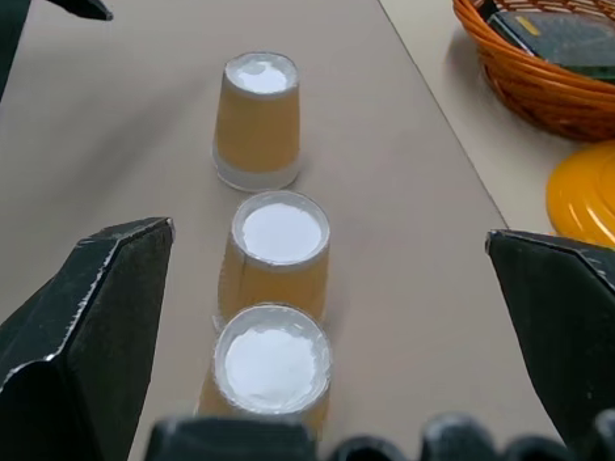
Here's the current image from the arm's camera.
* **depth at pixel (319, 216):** 27.7 centimeters
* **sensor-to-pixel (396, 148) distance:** 45.5 centimeters
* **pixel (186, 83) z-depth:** 46.8 centimeters
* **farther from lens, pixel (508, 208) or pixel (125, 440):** pixel (508, 208)
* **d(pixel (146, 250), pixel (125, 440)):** 2.9 centimeters
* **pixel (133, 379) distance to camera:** 7.8 centimeters
